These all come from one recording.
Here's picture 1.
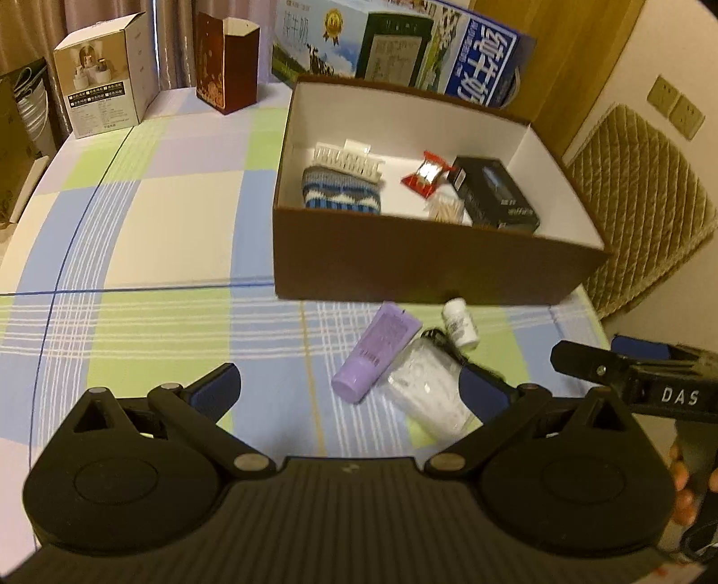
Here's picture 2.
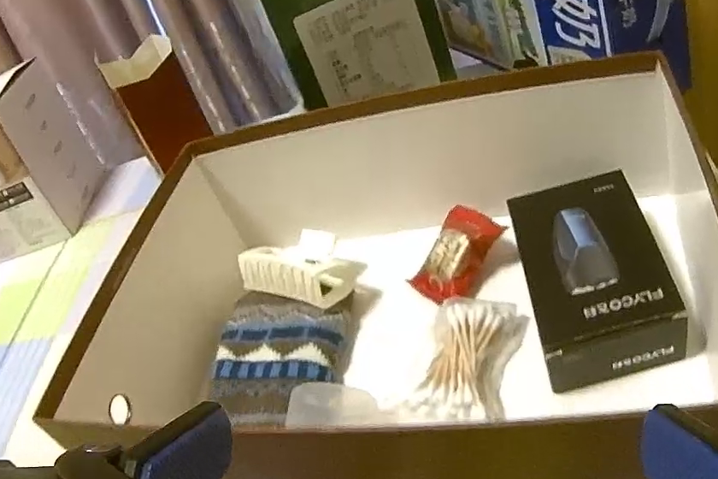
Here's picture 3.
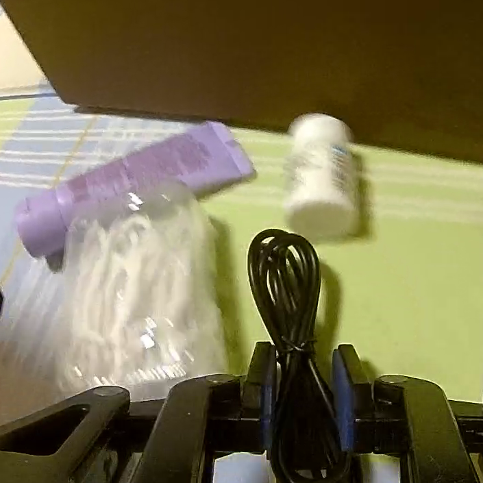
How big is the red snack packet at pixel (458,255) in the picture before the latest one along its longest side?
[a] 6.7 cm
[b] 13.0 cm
[a]

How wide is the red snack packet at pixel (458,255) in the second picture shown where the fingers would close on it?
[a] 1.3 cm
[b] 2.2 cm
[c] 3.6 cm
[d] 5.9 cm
[c]

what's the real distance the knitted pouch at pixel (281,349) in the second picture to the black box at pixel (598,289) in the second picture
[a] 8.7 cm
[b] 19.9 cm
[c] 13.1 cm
[b]

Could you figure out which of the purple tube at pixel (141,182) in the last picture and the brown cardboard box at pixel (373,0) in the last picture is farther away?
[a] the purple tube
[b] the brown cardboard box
[a]

